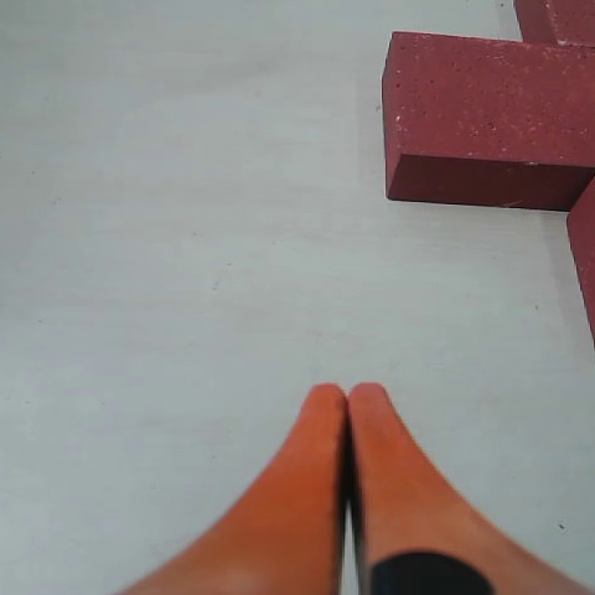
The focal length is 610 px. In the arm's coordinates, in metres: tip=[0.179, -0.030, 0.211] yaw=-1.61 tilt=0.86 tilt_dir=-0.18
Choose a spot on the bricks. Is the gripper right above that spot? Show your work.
Bricks: at (541, 112)
Spot straight below the gripper: (275, 533)
Error right in the image ≈ 0.167 m
Error up in the image ≈ 0.267 m
Image right, in the arm's axes = (cos(yaw), sin(yaw)) = (cos(-1.61), sin(-1.61)) = (-0.039, -0.999)
Image up, in the arm's axes = (-sin(yaw), cos(yaw)) = (0.999, -0.039)
Move = error right × image right + error up × image up = 0.167 × (-0.039, -0.999) + 0.267 × (0.999, -0.039) = (0.260, -0.177) m
Target = tip + move = (0.179, -0.030) + (0.260, -0.177) = (0.439, -0.207) m
Length of the move = √(0.260² + (-0.177)²) = 0.315 m
Lined up (within 0.02 m)? 0.315 ≥ 0.02, so no
